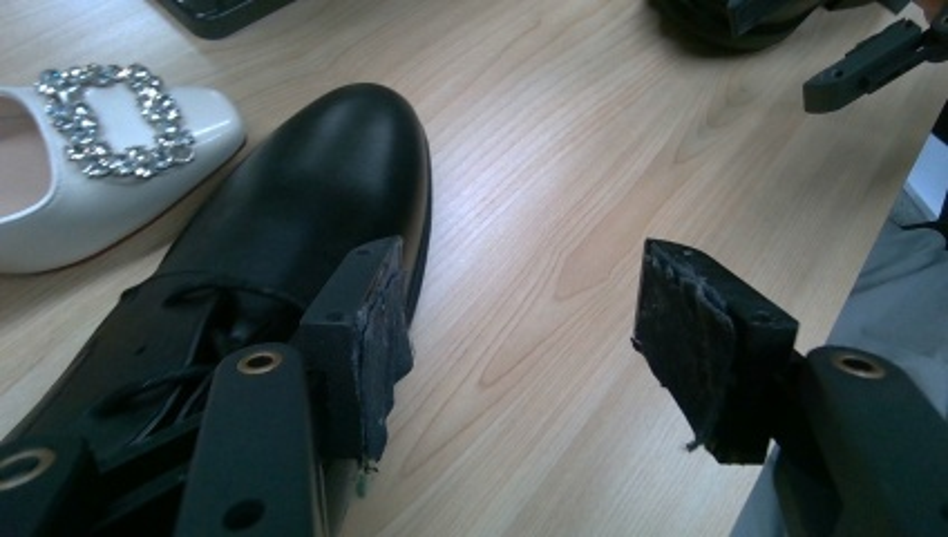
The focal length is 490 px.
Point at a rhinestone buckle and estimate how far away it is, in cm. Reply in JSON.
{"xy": [139, 162], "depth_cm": 18.1}
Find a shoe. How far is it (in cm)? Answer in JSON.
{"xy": [110, 151], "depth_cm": 17.8}
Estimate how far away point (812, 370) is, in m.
0.065
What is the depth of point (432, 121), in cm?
26.9
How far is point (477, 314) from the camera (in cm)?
23.1
